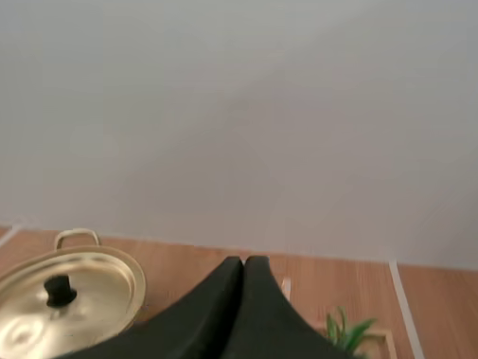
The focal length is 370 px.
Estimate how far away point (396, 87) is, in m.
0.448
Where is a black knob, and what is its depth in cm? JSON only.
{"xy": [61, 295], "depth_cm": 34.8}
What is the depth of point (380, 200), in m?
0.543
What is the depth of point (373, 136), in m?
0.488
